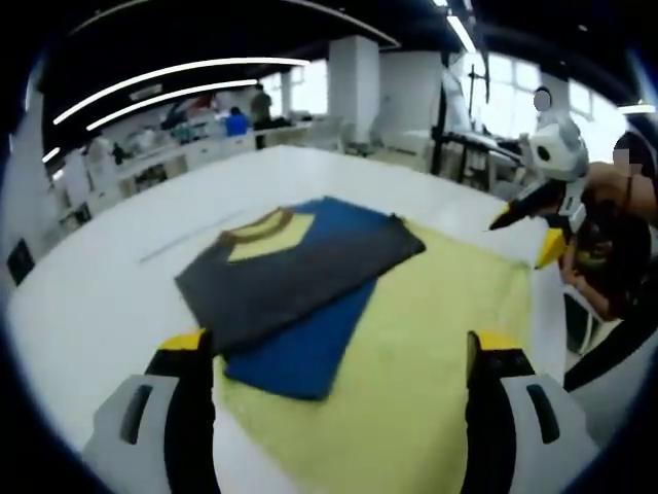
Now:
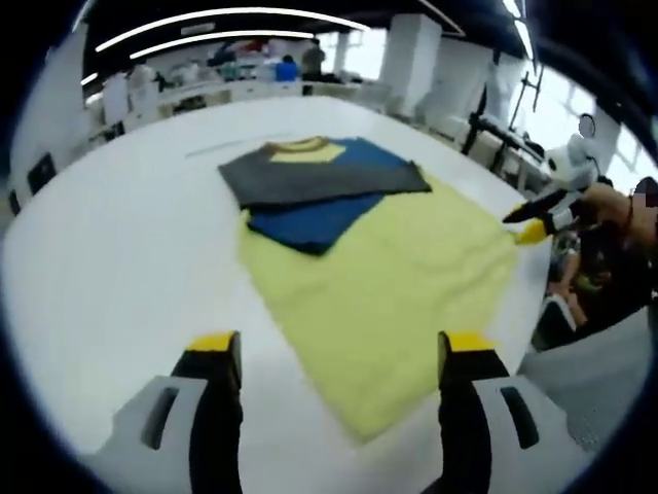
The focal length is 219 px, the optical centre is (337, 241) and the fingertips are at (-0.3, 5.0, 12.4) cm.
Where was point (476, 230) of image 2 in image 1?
[483, 282]
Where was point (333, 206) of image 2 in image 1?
[320, 320]
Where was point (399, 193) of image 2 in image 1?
[392, 268]
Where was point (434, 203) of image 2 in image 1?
[433, 264]
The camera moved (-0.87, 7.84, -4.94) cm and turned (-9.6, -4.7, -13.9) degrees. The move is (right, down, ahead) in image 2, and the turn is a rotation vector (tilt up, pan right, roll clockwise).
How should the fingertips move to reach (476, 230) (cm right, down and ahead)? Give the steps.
Same point in image 1: (483, 282)
Lens distortion: too large to triangulate
Depth by eye ≈ 27.6 cm
Right of the camera ≈ 20.6 cm
Down from the camera ≈ -1.7 cm
Offset = (right, down, depth) - fingertips = (20.6, -1.7, 27.6) - (-0.3, 5.0, 12.4) = (20.9, -6.7, 15.2) cm
Would the fingertips close on that exact spot? no
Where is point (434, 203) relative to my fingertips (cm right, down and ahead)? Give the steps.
Same point in image 1: (433, 264)
Lens distortion: too large to triangulate
Depth by eye ≈ 30.8 cm
Right of the camera ≈ 14.9 cm
Down from the camera ≈ -5.8 cm
Offset = (right, down, depth) - fingertips = (14.9, -5.8, 30.8) - (-0.3, 5.0, 12.4) = (15.2, -10.8, 18.4) cm
Would the fingertips close on that exact spot? no
